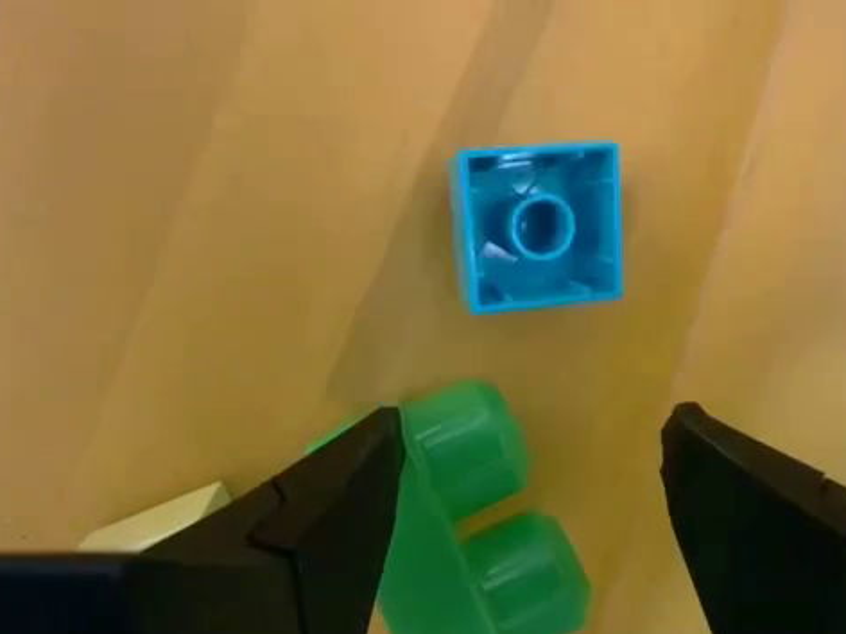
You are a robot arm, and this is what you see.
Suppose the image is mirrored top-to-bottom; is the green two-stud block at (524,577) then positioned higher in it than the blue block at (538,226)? Yes
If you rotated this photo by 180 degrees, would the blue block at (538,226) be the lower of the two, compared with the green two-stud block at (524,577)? Yes
